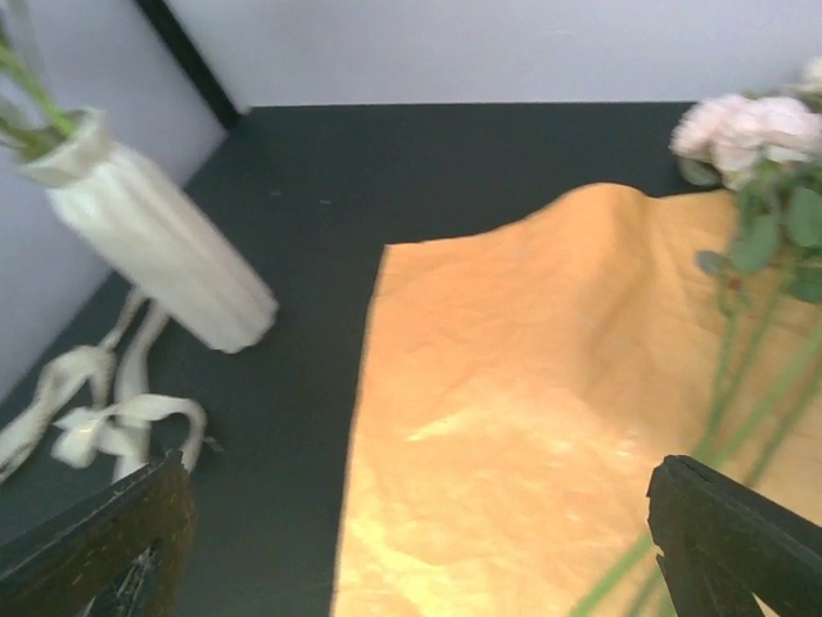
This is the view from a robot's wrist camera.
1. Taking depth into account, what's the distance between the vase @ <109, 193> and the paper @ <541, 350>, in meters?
Roughly 0.334 meters
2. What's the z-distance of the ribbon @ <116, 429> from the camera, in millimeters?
Roughly 484 millimeters
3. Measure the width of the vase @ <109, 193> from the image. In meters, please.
Roughly 0.082 meters
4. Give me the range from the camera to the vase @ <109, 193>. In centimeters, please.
Roughly 35.7 centimeters
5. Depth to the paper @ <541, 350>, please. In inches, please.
Roughly 14.8 inches
